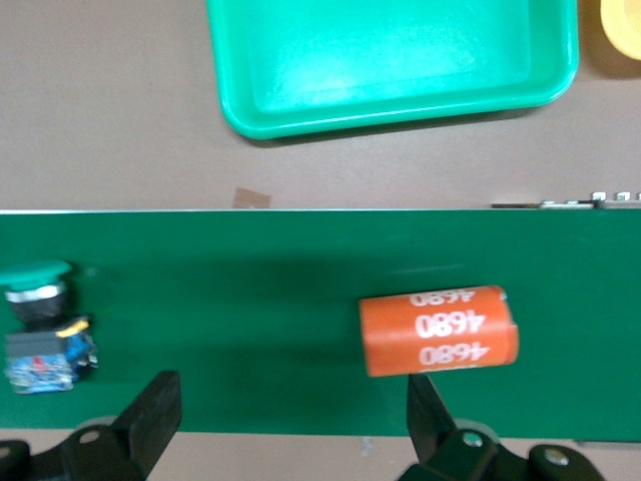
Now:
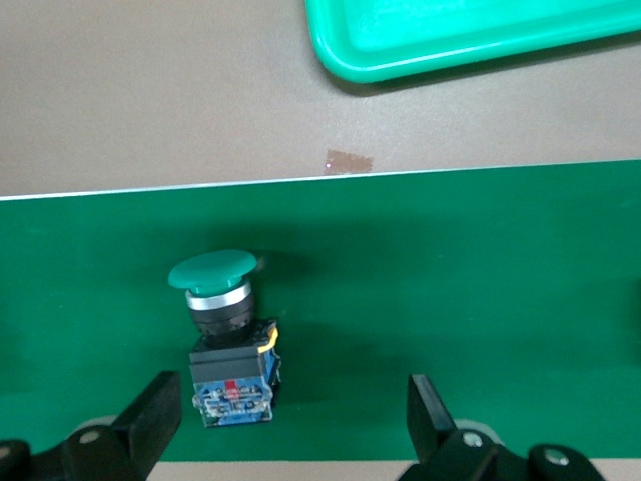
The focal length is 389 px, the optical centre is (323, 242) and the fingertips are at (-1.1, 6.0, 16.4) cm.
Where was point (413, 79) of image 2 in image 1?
[302, 137]
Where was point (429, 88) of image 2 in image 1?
[316, 144]
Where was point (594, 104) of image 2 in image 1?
[446, 164]
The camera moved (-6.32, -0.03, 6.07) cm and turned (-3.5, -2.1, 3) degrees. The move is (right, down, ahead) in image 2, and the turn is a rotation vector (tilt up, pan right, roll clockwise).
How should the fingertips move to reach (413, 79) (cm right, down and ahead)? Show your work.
In image 1: (302, 137)
Lens distortion: small
Corrected for the turn = (302, 137) rotated by (3.5, 2.1, -3) degrees = (310, 112)
Shift in x = 310 − 413 = -103 px
Pixels from centre = 310 − 323 = -13 px
Depth = (focal length × move right − pixels from centre × move ahead) ÷ shift = (389 × (-6.32) − (-13) × 6.07) ÷ (-103) = (-2458.48 − (-78.91)) ÷ (-103) = -2379.57 ÷ (-103) = 23.1 cm
Right of the camera = (x − centre x) × depth ÷ focal length = (413 − 323) × 23.1 ÷ 389 = 5.3 cm
Down from the camera = (y − centre y) × depth ÷ focal length = (79 − 242) × 23.1 ÷ 389 = -9.7 cm
From the fingertips = (right, down, depth) − fingertips = (5.3, -9.7, 23.1) − (-1.1, 6.0, 16.4) = (6.4, -15.7, 6.7) cm
Is that point where the fingertips would close? no
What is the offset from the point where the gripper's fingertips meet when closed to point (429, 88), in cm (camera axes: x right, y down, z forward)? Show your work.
In image 1: (316, 144)
Lens distortion: small
Corrected for the turn = (316, 144) rotated by (3.5, 2.1, -3) degrees = (324, 118)
Shift in x = 324 − 429 = -105 px
Pixels from centre = 324 − 323 = 1 px
Depth = (focal length × move right − pixels from centre × move ahead) ÷ shift = (389 × (-6.32) − 1 × 6.07) ÷ (-105) = (-2458.48 − 6.07) ÷ (-105) = -2464.55 ÷ (-105) = 23.5 cm
Right of the camera = (x − centre x) × depth ÷ focal length = (429 − 323) × 23.5 ÷ 389 = 6.4 cm
Down from the camera = (y − centre y) × depth ÷ focal length = (88 − 242) × 23.5 ÷ 389 = -9.3 cm
From the fingertips = (right, down, depth) − fingertips = (6.4, -9.3, 23.5) − (-1.1, 6.0, 16.4) = (7.5, -15.3, 7.1) cm
Is that point where the fingertips would close? no
